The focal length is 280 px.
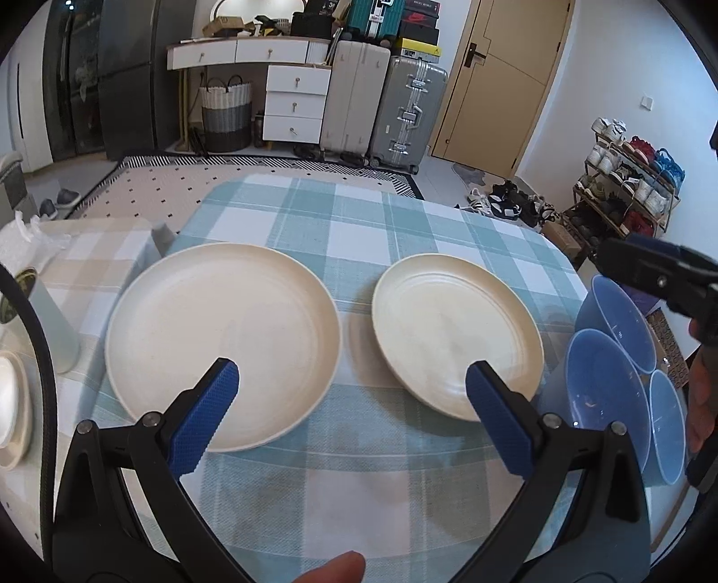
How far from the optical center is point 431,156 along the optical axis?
2.400m

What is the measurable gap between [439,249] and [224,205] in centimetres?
36.9

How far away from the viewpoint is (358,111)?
60.92 inches

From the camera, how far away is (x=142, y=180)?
139.8 centimetres

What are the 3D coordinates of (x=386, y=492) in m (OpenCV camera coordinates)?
(0.030, 0.182, 0.186)

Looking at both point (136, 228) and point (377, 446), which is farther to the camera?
point (136, 228)

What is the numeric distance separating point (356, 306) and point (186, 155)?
6.965ft

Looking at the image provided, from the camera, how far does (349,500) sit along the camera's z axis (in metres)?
0.177

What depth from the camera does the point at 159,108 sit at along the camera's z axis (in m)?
1.343

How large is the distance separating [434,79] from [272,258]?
175.6 centimetres

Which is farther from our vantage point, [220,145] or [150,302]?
[220,145]

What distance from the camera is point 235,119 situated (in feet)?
5.224

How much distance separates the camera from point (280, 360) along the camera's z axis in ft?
0.821

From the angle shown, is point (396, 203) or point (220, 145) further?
point (220, 145)

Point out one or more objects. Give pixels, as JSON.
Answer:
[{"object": "white canister", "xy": [44, 322]}]

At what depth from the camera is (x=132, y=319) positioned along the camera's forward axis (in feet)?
0.712

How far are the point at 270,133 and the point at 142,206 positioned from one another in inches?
38.73

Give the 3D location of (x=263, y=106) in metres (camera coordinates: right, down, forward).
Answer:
(-0.653, -1.297, 1.664)
